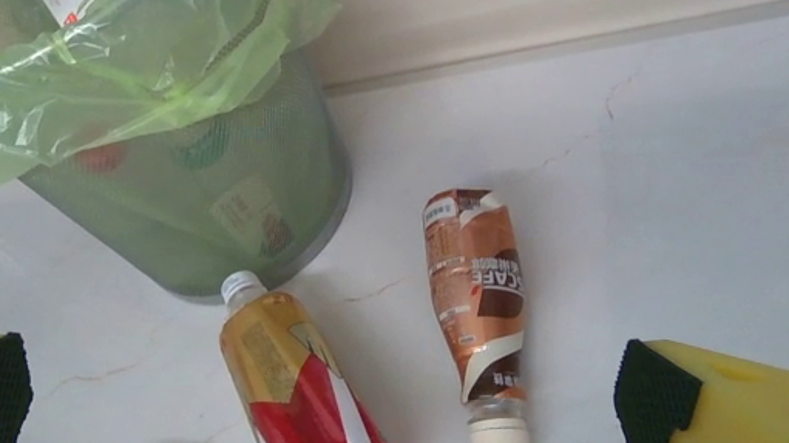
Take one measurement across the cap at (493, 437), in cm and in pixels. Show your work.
Real size ≈ 3.1 cm
Edges: (471, 439), (528, 436)
Size in pixels = √((528 - 471)² + (439 - 436)²) = 57 px
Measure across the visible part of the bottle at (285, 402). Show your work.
Real size ≈ 6.3 cm
Edges: (249, 421), (340, 376)
Size in pixels = √((340 - 249)² + (421 - 376)²) = 102 px
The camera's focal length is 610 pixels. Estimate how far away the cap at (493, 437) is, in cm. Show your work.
Distance from the camera = focal length · real size / size in pixels = 610 · 3.1 / 57 = 33.2 cm
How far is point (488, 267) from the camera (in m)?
0.376
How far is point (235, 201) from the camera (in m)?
0.421
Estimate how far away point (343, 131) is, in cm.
58.1
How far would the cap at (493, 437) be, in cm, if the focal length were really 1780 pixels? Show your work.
Distance from the camera = focal length · real size / size in pixels = 1780 · 3.1 / 57 = 96.8 cm
